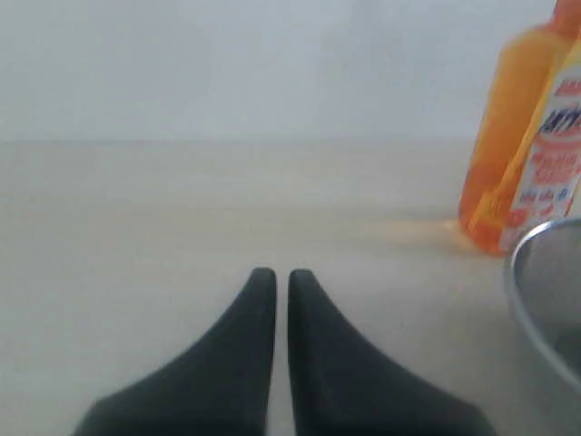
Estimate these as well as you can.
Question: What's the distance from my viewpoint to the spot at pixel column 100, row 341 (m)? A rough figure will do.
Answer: 0.36

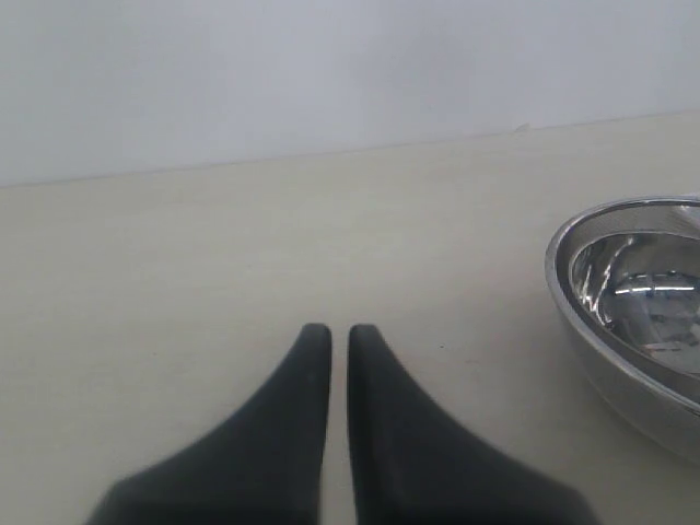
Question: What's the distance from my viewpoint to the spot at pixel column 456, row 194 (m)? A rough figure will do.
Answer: 0.59

